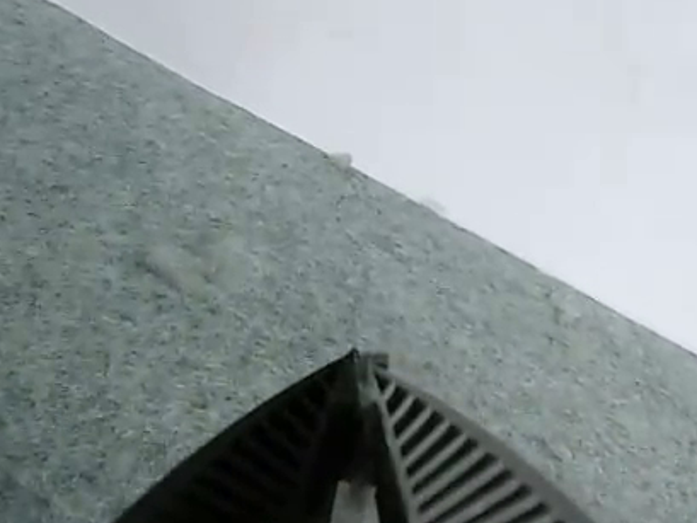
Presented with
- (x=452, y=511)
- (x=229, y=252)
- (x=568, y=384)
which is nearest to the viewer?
(x=452, y=511)

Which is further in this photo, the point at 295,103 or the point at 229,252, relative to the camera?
the point at 295,103

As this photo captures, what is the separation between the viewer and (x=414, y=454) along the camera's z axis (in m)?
0.110

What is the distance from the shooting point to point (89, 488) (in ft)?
0.758

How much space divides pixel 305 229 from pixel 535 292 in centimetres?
15.3

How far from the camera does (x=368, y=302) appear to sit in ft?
1.215

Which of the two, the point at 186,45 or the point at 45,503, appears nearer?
the point at 45,503

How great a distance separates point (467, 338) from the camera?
386 mm

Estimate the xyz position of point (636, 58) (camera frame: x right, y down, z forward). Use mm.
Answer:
(157, -110, 414)

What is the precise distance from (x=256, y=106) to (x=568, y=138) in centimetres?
18.5

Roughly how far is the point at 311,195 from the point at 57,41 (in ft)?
0.514

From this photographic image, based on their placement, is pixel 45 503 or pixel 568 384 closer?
pixel 45 503

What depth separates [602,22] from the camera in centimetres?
40.7

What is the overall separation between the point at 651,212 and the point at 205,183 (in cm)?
26.4

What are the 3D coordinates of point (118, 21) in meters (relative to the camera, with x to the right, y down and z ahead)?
(-0.131, -0.137, 0.448)

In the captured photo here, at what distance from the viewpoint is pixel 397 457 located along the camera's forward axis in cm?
11.0

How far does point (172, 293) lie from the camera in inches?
12.26

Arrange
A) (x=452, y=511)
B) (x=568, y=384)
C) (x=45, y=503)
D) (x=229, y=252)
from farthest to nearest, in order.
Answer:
(x=568, y=384) > (x=229, y=252) > (x=45, y=503) > (x=452, y=511)

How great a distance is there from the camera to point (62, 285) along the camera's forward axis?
0.288m

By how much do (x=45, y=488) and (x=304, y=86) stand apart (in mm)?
287

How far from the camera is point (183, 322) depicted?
301mm

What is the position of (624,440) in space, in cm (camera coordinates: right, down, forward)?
(13.9, 9.0, 38.0)
